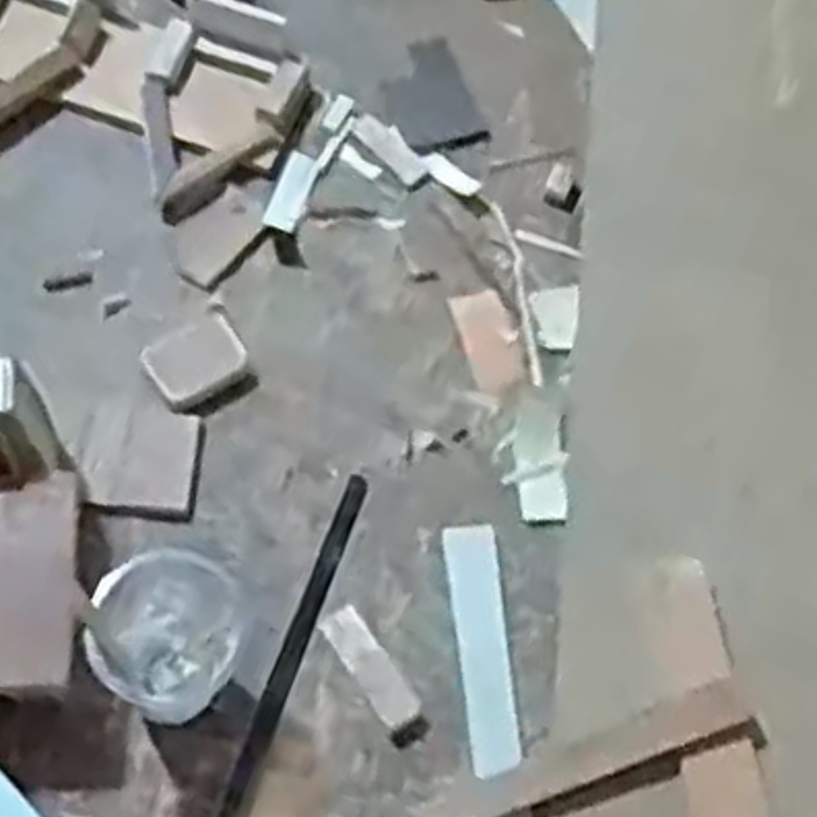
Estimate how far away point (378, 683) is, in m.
0.67
